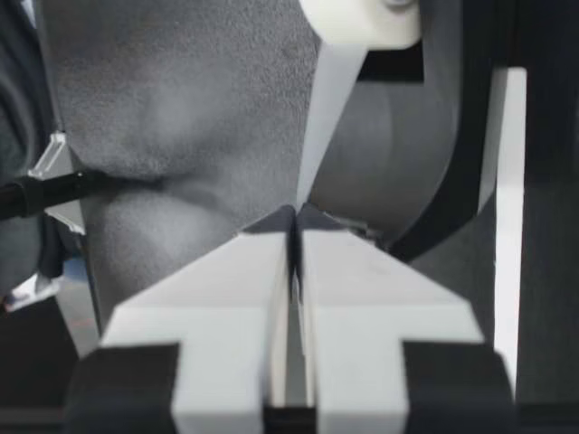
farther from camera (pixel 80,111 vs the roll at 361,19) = Pixel 80,111.
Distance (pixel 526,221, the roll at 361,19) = 10 cm.
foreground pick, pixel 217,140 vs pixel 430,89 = Pixel 430,89.
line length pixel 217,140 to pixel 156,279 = 12 cm.
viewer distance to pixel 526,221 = 21 cm.
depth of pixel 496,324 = 22 cm.
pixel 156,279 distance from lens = 38 cm.
